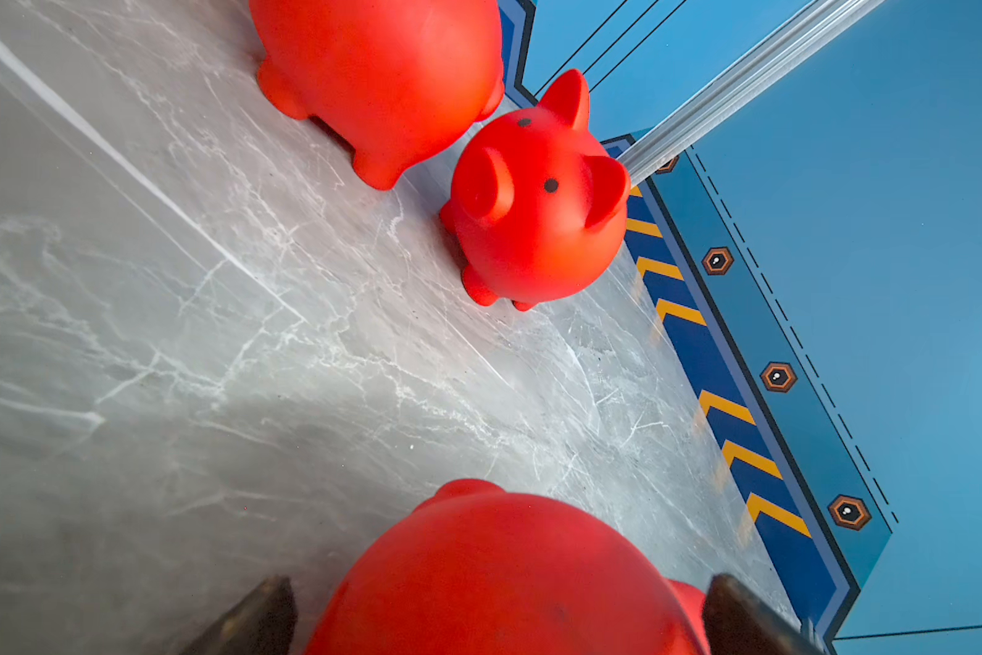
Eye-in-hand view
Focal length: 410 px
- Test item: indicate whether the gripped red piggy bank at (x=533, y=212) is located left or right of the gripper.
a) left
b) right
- b
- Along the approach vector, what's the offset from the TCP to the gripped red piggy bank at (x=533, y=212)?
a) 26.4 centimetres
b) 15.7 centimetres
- b
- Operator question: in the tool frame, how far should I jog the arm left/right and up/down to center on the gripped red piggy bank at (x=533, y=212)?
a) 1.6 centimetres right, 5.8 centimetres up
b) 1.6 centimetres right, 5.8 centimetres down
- a
